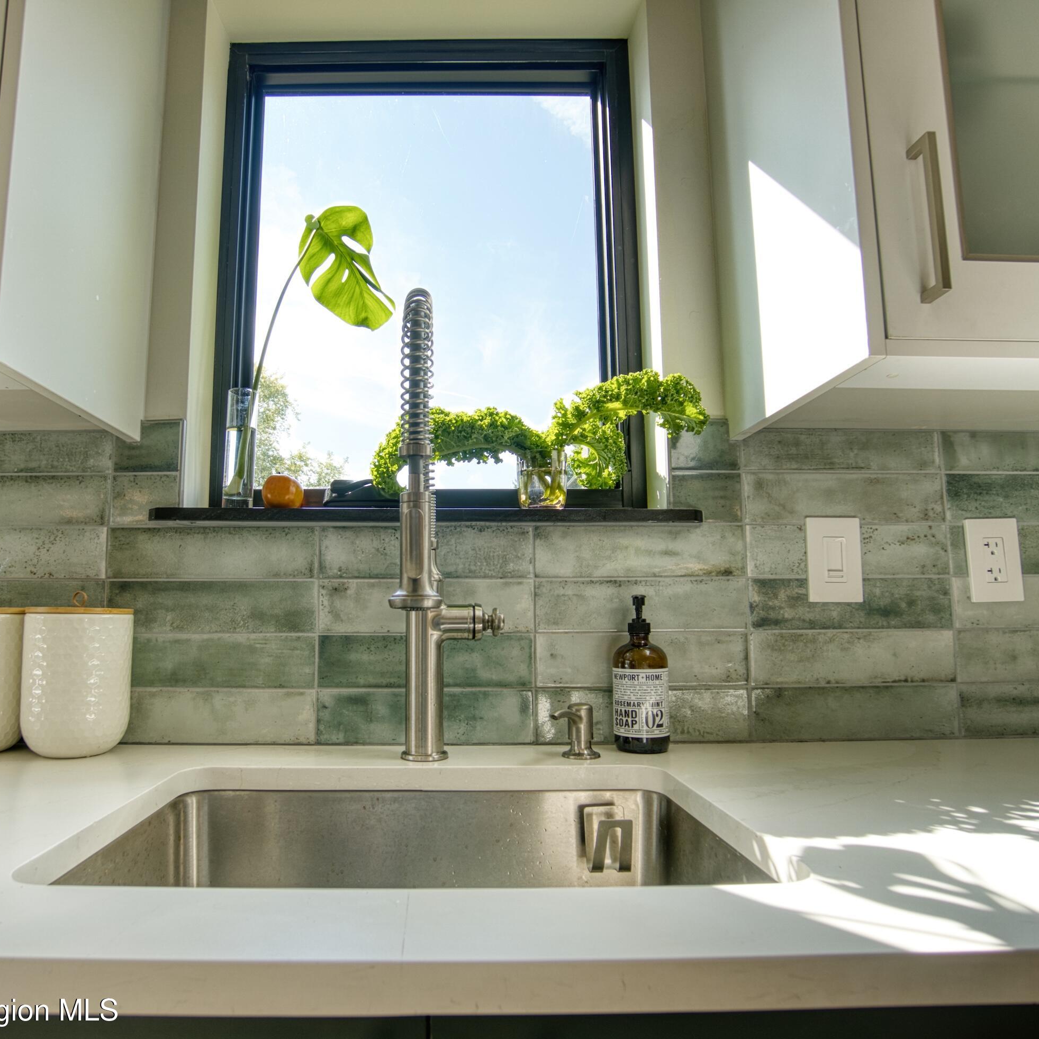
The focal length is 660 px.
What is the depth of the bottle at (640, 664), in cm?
88.4
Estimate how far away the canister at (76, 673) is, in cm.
85.5
